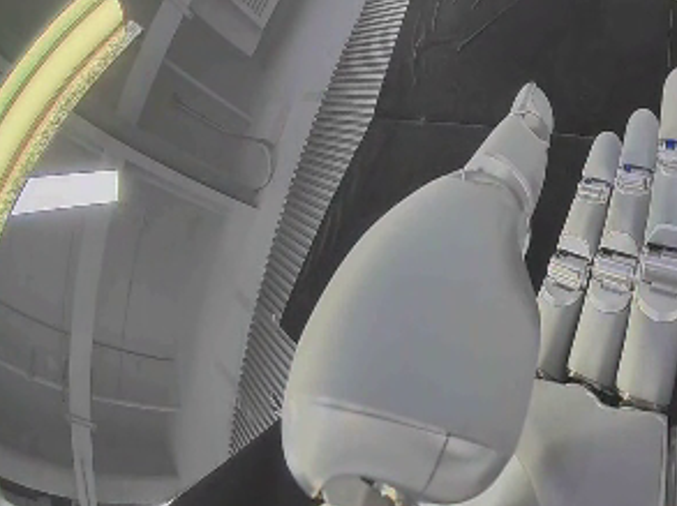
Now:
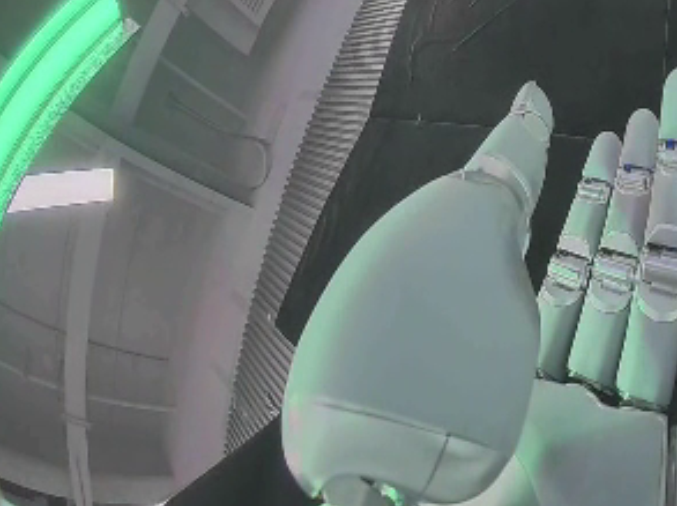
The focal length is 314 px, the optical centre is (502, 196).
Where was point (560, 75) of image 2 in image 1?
[561, 75]
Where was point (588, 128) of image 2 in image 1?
[588, 128]
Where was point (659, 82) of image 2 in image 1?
[659, 82]
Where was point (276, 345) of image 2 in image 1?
[280, 345]
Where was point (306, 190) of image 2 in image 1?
[309, 190]
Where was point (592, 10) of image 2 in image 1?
[594, 10]
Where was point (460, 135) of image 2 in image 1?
[463, 135]
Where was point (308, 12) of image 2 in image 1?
[311, 14]
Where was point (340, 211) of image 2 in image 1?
[344, 212]
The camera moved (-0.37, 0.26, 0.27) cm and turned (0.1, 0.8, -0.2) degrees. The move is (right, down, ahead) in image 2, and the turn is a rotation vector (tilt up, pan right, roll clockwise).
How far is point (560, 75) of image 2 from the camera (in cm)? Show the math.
In image 1: (561, 75)
Lens distortion: too large to triangulate
Depth ≈ 82.4 cm
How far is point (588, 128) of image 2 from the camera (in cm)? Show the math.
In image 1: (588, 128)
Lens distortion: too large to triangulate
Depth ≈ 74.6 cm
